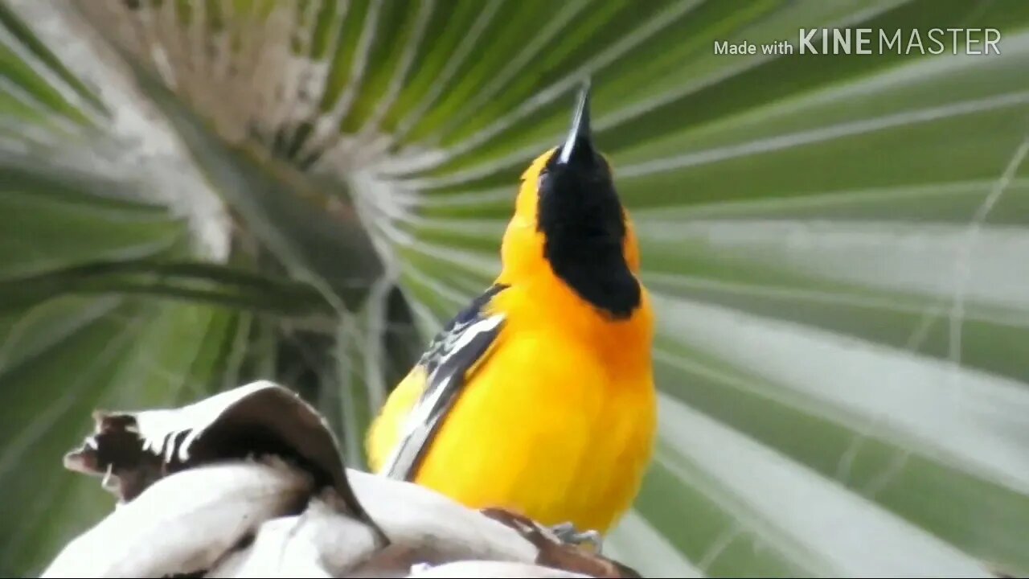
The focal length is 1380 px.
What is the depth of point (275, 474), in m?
0.224
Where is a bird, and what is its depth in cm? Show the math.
Pixel: (539, 363)
Opposite edges: (497, 507), (588, 79)
Apparent size = sqrt((588 - 497)^2 + (507 - 79)^2) = 438 px
Real size ≈ 11.0 cm
Distance from the camera = focal length * real size / apparent size = 1380 * 11.0 / 438 = 34.7 cm
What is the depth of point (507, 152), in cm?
39.3
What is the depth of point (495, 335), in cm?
35.0
